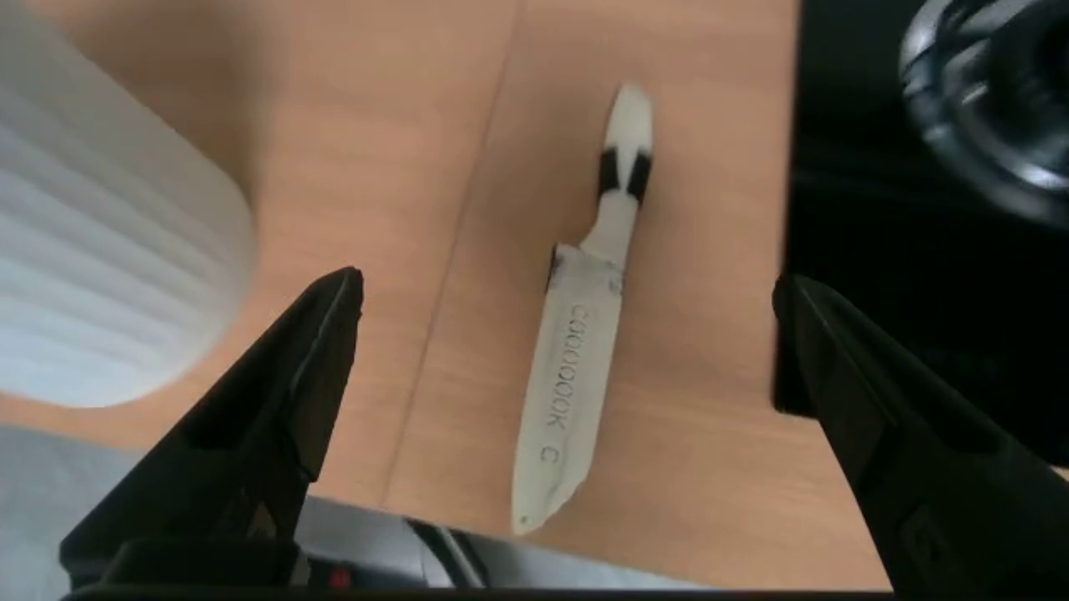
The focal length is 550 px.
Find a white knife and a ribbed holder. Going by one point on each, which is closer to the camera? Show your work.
White knife: at (570, 376), depth ~ 30.9 cm
Ribbed holder: at (101, 251), depth ~ 22.8 cm
Depths: 22.8 < 30.9
Closer: ribbed holder
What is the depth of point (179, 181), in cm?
28.4
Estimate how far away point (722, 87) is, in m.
0.396
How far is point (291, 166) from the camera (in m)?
0.380
